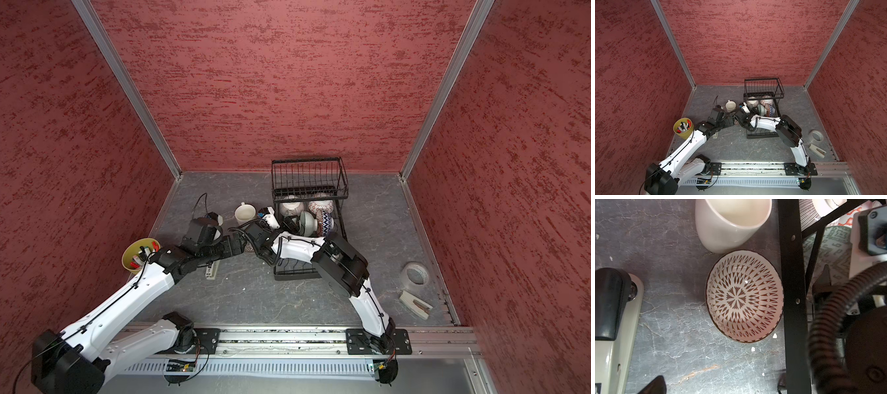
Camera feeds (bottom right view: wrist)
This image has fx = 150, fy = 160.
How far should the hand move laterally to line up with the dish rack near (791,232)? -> Approximately 3.3 in right.
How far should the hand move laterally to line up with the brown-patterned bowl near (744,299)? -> Approximately 0.3 in right.
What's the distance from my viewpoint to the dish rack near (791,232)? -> The camera is 9.8 in from the dish rack near (791,232).
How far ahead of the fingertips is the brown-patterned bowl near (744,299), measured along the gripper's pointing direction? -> 6.1 in along the approach axis.
